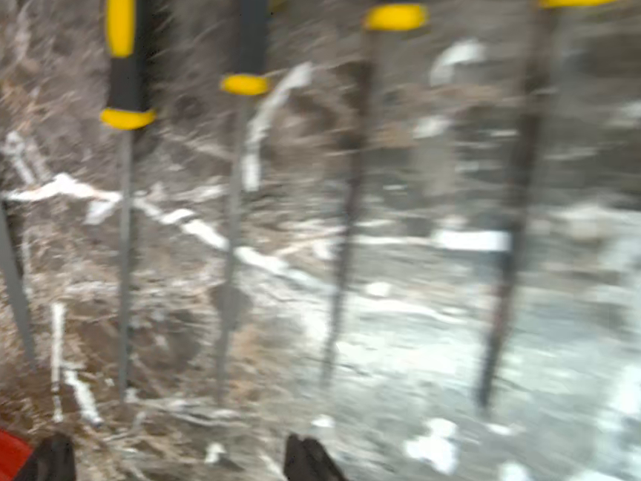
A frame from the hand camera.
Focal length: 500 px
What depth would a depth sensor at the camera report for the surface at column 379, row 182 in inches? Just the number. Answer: 6.6
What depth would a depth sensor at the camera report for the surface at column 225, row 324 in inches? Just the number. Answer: 7.4
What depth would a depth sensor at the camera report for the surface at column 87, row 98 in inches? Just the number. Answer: 6.4
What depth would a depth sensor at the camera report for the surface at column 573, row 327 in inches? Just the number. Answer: 7.0
